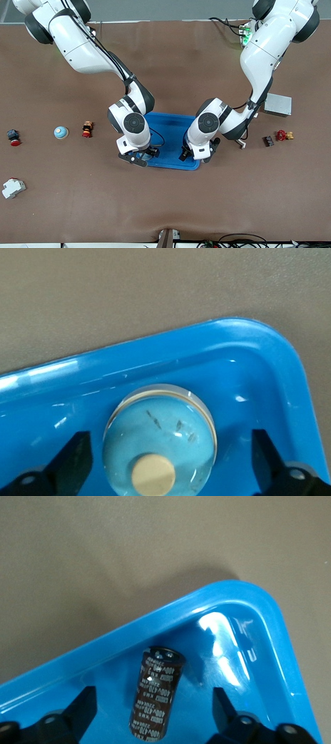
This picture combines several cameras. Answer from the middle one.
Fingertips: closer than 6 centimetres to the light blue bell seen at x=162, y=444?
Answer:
yes
